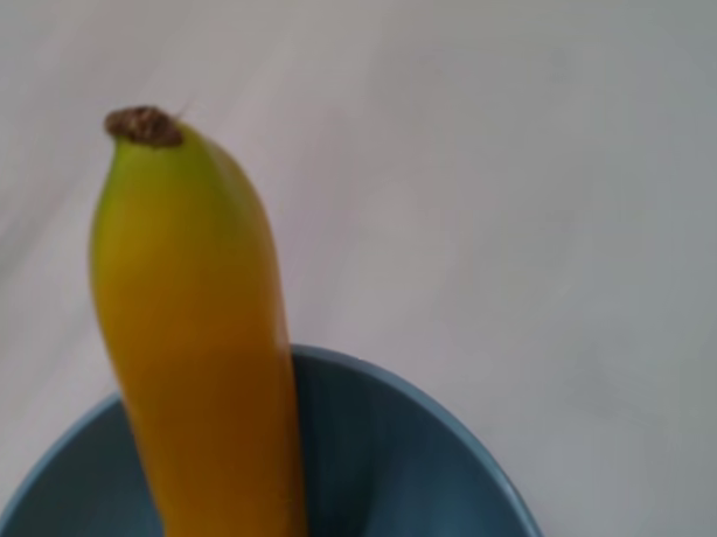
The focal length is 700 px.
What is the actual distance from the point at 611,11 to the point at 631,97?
0.054 metres

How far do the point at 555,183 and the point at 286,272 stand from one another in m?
0.133

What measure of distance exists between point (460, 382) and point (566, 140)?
12.8cm

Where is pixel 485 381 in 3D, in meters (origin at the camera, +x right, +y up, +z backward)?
(0.053, -0.047, -0.293)

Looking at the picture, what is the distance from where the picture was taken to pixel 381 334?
0.314 metres

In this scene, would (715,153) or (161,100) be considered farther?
(161,100)

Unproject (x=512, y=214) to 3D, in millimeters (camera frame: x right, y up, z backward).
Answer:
(71, 25, -324)

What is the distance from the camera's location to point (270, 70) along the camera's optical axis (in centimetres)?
39.6

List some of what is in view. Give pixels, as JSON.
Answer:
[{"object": "banana", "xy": [196, 337]}, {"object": "bowl", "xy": [382, 454]}]

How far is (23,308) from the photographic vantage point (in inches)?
14.47

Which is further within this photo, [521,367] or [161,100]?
[161,100]

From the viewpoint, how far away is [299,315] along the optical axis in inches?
12.91

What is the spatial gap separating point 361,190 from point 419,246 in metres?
0.045

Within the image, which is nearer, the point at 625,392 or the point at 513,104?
the point at 625,392

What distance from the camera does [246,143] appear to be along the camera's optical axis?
378mm

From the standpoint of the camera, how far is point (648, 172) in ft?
1.052

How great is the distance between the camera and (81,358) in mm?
345

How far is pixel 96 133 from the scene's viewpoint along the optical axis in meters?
0.407
